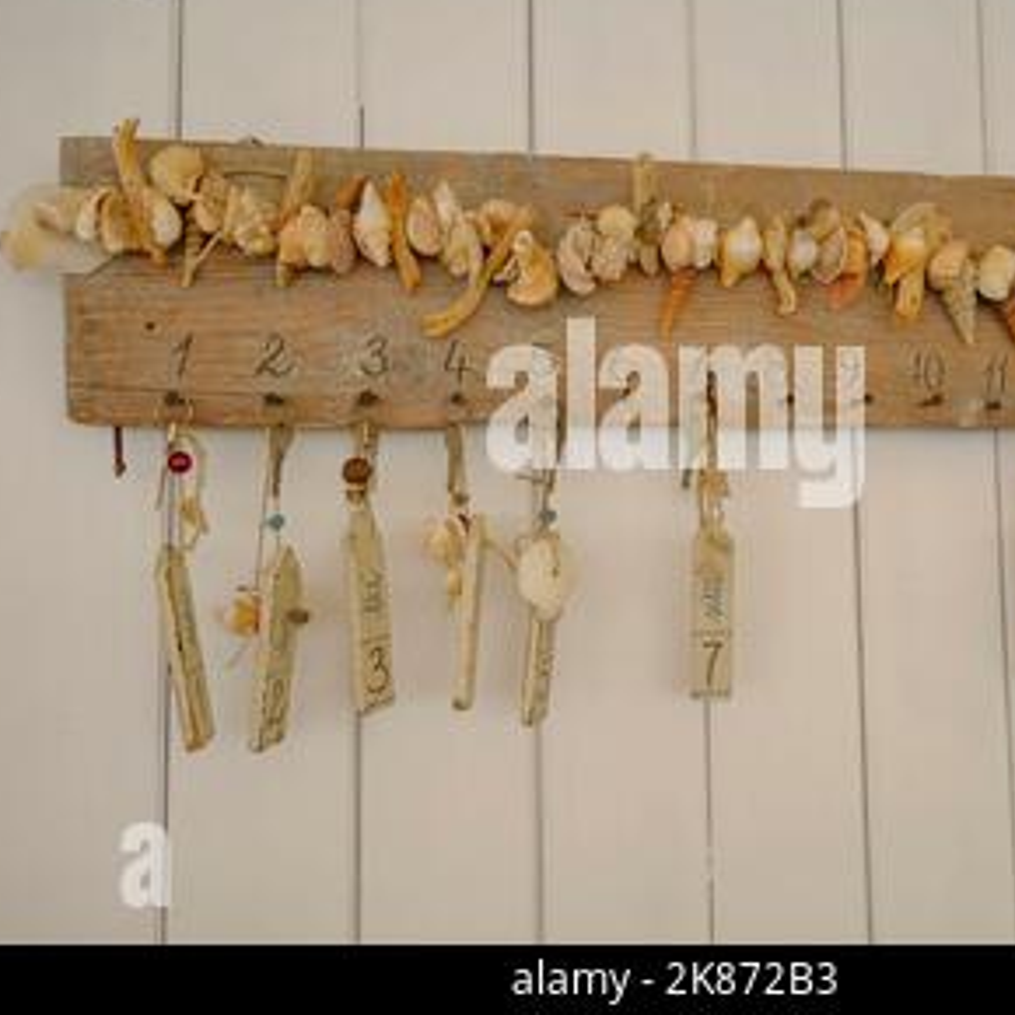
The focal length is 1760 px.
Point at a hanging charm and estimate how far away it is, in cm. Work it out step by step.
Location: (180, 589)
Edges: (176, 425), (190, 750)
Size in the image = √((190 − 176)² + (750 − 425)²) = 325 px
True size ≈ 15.5 cm
Depth = focal length × true size / size in the image = 1760 × 15.5 / 325 = 83.9 cm
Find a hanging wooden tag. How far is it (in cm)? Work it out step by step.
Location: (183, 649)
Edges: (166, 547), (201, 747)
Size in the image = √((201 − 166)² + (747 − 547)²) = 203 px
True size ≈ 9.4 cm
Depth = focal length × true size / size in the image = 1760 × 9.4 / 203 = 81.5 cm
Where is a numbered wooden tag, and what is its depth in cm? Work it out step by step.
Location: (278, 649)
Edges: (260, 750), (288, 547)
Size in the image = √((288 − 260)² + (750 − 547)²) = 205 px
True size ≈ 9.6 cm
Depth = focal length × true size / size in the image = 1760 × 9.6 / 205 = 82.4 cm
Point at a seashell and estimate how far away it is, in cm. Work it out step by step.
Location: (47, 232)
Edges: (8, 208), (99, 264)
Size in the image = √((99 − 8)² + (264 − 208)²) = 107 px
True size ≈ 5.0 cm
Depth = focal length × true size / size in the image = 1760 × 5.0 / 107 = 82.2 cm
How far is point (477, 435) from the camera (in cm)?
89.3
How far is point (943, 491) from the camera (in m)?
0.934
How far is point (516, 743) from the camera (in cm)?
88.8
